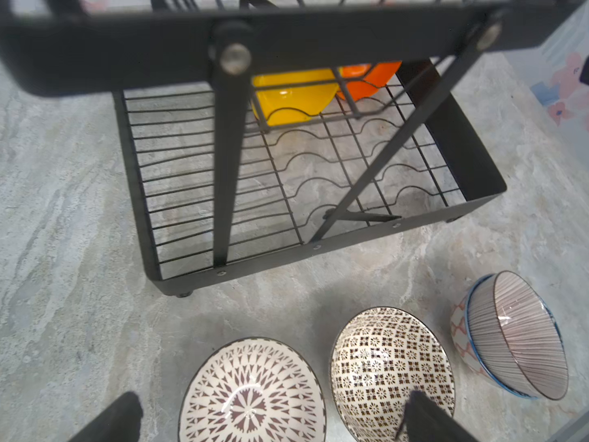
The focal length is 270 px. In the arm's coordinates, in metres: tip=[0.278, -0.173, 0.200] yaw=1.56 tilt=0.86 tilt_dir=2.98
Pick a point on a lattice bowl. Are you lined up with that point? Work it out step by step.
Lattice bowl: pixel (389, 360)
Spot straight below the gripper: (237, 383)
Gap right in the picture ≈ 0.160 m
Gap up in the picture ≈ 0.018 m
Picture right, in the arm's axes = (cos(yaw), sin(yaw)) = (cos(1.56), sin(1.56)) = (0.011, 1.000)
Picture up, in the arm's axes = (-sin(yaw), cos(yaw)) = (-1.000, 0.011)
Move = gap right × picture right + gap up × picture up = 0.160 × (0.011, 1.000) + 0.018 × (-1.000, 0.011) = (-0.016, 0.160) m
New position = tip + move = (0.278, -0.173) + (-0.016, 0.160) = (0.262, -0.013) m
Distance to move = √((-0.016)² + 0.160²) = 0.161 m
Lined up (within 0.02 m)? 0.161 ≥ 0.02, so no
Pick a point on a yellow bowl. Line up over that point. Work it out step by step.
Yellow bowl: pixel (289, 105)
Spot straight below the gripper: (237, 383)
Gap right in the picture ≈ 0.054 m
Gap up in the picture ≈ 0.313 m
Picture right, in the arm's axes = (cos(yaw), sin(yaw)) = (cos(1.56), sin(1.56)) = (0.011, 1.000)
Picture up, in the arm's axes = (-sin(yaw), cos(yaw)) = (-1.000, 0.011)
Move = gap right × picture right + gap up × picture up = 0.054 × (0.011, 1.000) + 0.313 × (-1.000, 0.011) = (-0.312, 0.057) m
New position = tip + move = (0.278, -0.173) + (-0.312, 0.057) = (-0.034, -0.116) m
Distance to move = √((-0.312)² + 0.057²) = 0.317 m
Already lined up (within 0.02 m)? 0.317 ≥ 0.02, so no
